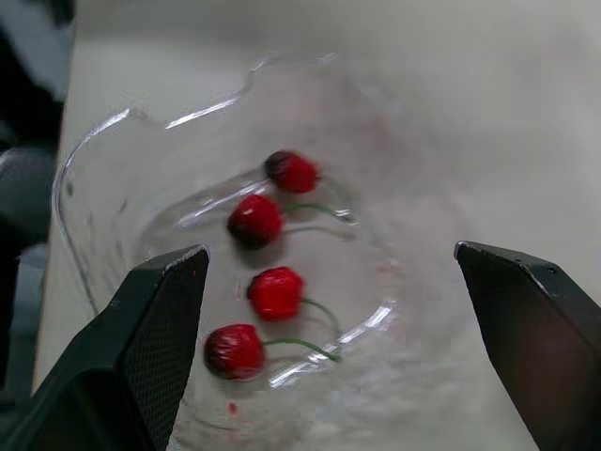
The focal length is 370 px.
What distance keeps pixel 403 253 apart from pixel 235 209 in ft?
0.338

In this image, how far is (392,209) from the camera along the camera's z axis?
23.0 cm

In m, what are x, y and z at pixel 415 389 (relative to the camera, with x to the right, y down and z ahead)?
(0.062, 0.088, 0.198)

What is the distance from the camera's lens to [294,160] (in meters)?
0.213

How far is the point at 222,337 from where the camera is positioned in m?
0.179

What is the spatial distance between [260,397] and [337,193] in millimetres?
126

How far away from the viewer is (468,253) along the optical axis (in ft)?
0.333

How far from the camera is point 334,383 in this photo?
0.641 ft

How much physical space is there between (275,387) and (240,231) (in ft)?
0.278

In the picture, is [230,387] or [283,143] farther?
[283,143]

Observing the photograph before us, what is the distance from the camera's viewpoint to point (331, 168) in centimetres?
23.8

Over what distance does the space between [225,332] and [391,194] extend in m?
0.130

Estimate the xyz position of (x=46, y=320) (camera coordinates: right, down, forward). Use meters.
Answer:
(-0.139, 0.051, 0.198)

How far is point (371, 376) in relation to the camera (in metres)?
0.198

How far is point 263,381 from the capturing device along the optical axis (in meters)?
0.193

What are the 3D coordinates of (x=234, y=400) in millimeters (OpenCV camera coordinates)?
(-35, 89, 188)

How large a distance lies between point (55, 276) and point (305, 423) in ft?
0.520

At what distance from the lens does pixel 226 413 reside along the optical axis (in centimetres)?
18.6

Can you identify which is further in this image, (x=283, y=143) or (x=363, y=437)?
(x=283, y=143)

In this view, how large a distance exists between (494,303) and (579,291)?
0.020 m
